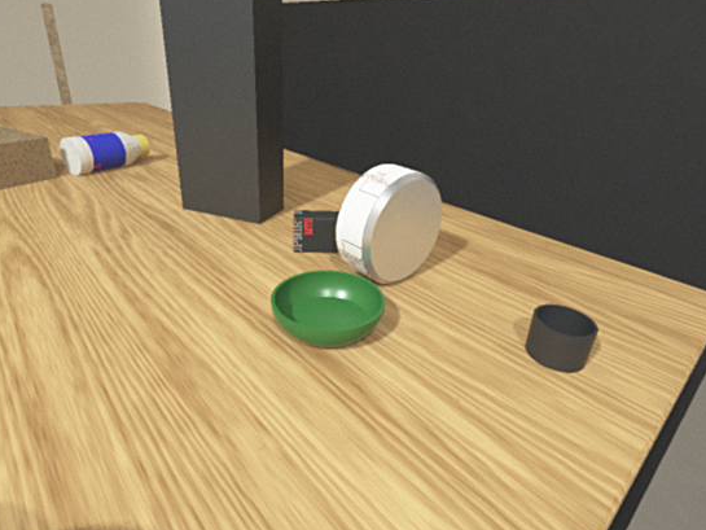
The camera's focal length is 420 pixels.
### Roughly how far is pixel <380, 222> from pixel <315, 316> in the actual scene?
~7.5cm

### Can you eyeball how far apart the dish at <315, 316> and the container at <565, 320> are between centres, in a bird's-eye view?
~13.9cm

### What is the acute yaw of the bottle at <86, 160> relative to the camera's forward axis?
~30 degrees

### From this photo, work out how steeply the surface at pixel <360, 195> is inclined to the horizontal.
~48 degrees

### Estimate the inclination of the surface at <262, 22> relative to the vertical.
~0 degrees

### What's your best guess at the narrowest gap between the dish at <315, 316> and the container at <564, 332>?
~8.7cm

